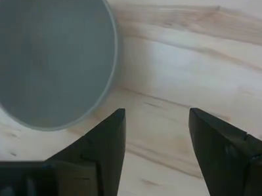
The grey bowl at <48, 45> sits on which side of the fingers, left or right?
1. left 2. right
1
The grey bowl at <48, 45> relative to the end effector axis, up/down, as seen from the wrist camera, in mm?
Up by 6 millimeters.
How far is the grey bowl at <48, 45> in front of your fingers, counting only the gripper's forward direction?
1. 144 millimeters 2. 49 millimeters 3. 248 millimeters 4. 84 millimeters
1
